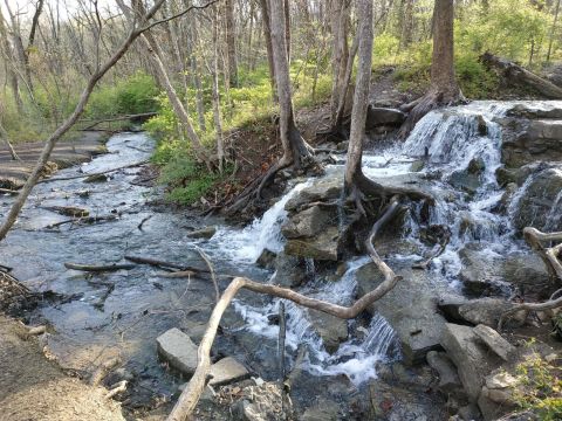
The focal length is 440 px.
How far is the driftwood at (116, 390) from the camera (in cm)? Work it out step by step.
Edges: (105, 395), (128, 382)
Physical size ≈ 28.6 cm
Size in the image = sqrt((128 - 105)^2 + (395 - 382)^2) = 26 px
Depth = focal length * physical size / size in the image = 440 * 28.6 / 26 = 484.0 cm
